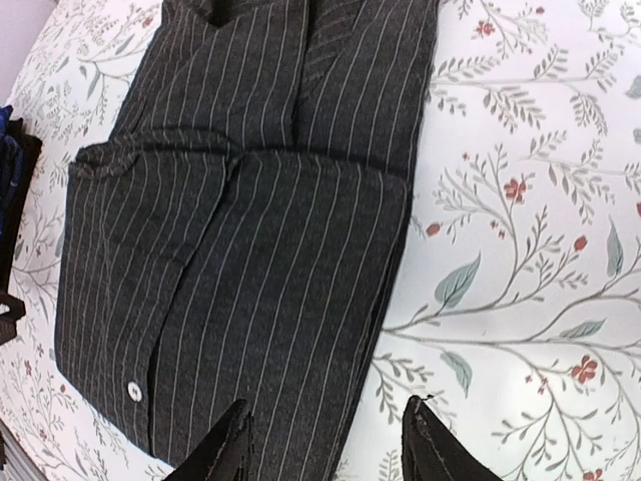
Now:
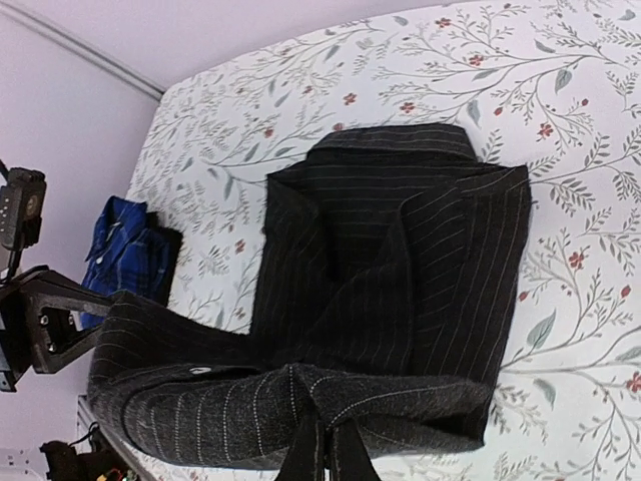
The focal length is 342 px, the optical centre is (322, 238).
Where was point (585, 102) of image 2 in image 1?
[540, 11]
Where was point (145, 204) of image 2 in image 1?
[10, 109]
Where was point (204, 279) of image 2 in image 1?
[53, 192]
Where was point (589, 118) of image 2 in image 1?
[544, 27]
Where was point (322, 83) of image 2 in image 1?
out of view
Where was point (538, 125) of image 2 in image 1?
[475, 22]
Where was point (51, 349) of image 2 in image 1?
moved
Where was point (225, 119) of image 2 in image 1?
[110, 13]
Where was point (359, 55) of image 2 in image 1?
out of view
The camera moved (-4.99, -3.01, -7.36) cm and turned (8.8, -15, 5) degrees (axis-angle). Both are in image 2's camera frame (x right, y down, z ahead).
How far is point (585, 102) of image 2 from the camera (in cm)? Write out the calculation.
In image 1: (540, 11)
Lens distortion: too large to triangulate
Depth ≈ 22.1 cm
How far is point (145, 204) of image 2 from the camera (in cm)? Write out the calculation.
In image 1: (10, 109)
Lens distortion: too large to triangulate
Depth ≈ 47.8 cm
